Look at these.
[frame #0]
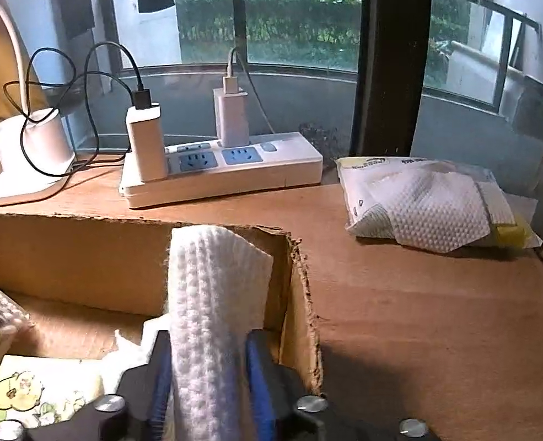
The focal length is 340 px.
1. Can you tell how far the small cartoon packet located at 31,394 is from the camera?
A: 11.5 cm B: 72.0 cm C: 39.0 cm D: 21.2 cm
A
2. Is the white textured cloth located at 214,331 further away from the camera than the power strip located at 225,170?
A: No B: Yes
A
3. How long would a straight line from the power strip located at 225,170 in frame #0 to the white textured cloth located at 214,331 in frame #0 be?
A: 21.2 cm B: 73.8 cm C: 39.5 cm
A
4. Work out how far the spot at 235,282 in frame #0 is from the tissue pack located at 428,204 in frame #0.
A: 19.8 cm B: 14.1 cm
A
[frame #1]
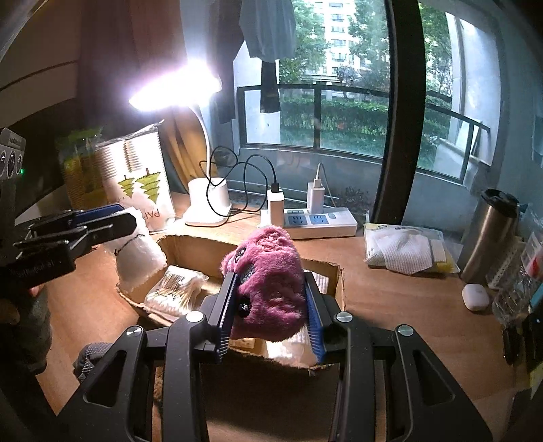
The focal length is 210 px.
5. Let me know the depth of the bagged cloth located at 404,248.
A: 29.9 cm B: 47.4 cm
A
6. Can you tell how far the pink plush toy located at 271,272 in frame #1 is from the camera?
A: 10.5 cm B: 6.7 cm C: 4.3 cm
A
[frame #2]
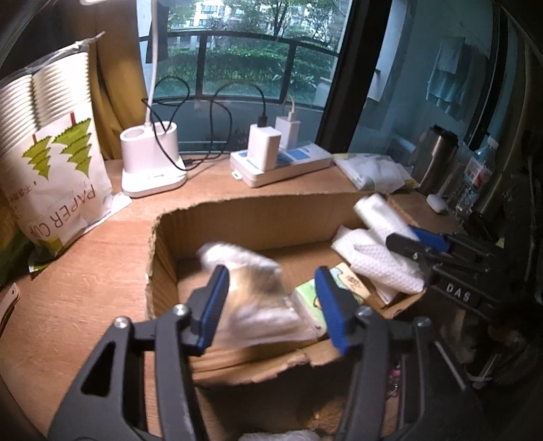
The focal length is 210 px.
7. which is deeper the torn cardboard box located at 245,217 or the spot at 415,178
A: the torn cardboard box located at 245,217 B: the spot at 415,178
B
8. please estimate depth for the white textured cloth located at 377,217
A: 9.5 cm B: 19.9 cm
B
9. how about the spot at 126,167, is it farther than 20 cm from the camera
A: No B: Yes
B
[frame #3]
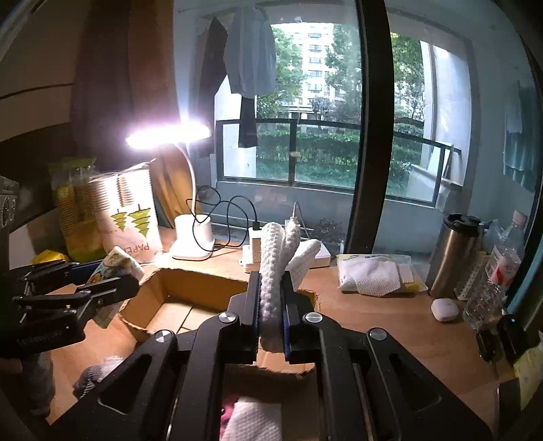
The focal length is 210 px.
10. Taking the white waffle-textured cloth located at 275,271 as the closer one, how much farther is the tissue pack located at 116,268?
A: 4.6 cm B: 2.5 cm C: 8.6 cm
B
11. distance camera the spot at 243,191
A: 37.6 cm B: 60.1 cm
B
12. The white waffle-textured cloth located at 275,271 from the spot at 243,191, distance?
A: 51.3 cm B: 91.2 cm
A
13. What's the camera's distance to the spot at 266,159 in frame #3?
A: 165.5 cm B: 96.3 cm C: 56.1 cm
C
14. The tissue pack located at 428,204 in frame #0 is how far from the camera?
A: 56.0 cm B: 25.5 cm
B
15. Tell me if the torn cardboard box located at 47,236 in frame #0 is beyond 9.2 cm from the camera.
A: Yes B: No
A
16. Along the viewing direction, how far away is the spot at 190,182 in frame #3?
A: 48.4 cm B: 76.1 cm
A
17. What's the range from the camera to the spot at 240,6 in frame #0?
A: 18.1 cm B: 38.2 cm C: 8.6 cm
B
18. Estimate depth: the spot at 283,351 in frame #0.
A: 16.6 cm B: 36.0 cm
A
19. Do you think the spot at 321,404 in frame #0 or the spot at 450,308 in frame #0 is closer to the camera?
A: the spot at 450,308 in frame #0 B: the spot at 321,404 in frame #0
B
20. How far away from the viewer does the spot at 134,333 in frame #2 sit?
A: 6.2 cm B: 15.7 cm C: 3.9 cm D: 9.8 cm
A
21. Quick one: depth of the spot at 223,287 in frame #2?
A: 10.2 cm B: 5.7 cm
A
